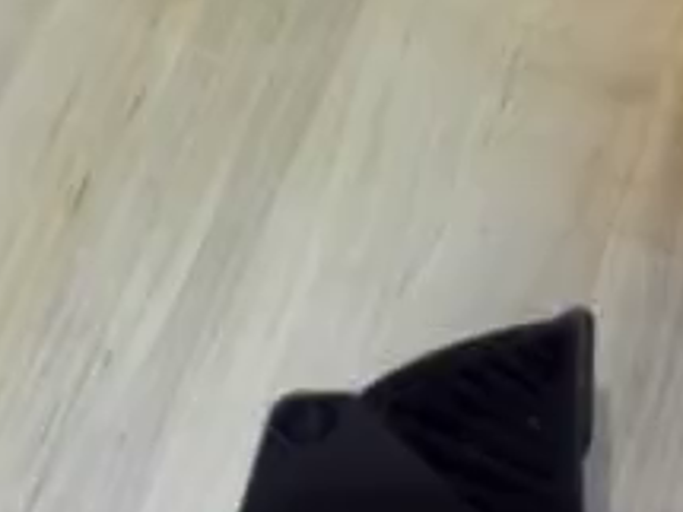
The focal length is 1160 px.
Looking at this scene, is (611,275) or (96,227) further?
(96,227)

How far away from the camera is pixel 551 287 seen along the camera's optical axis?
306mm

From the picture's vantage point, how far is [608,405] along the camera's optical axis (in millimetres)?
292

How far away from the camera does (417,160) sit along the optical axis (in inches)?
12.91

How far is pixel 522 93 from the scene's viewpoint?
32.6 cm

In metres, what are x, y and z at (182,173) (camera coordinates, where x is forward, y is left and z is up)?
(0.347, 0.043, 0.023)

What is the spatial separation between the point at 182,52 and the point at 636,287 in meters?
0.15

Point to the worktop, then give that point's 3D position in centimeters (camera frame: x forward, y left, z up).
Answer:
(223, 262), at (33.5, 3.1, -0.2)

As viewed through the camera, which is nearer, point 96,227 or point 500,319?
point 500,319

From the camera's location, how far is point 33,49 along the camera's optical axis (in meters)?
0.37

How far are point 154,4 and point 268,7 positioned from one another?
0.116 feet

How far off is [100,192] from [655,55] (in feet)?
0.53

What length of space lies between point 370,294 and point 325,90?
0.06 m

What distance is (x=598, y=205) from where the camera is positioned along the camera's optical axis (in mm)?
309

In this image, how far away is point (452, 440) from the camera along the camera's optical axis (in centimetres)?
16.3

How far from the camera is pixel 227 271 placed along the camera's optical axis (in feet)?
1.09

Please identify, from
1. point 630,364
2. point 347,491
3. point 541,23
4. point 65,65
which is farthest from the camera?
point 65,65

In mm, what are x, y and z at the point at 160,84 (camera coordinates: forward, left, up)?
(358, 51, 50)
